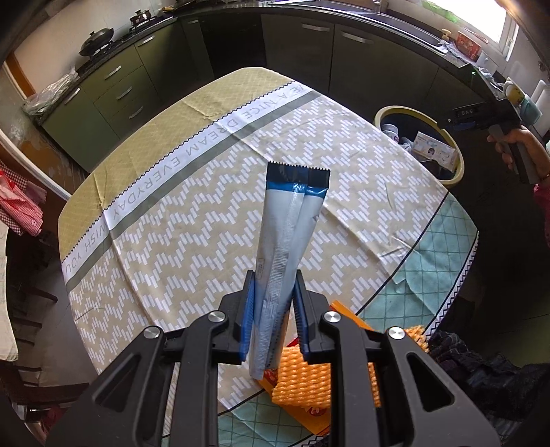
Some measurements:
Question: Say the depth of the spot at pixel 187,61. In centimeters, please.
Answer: 125.2

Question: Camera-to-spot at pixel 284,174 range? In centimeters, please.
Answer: 9.1

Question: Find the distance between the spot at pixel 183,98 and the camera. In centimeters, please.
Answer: 36.6

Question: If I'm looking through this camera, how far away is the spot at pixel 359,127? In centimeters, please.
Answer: 29.3

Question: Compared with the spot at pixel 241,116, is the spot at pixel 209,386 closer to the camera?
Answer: Yes.

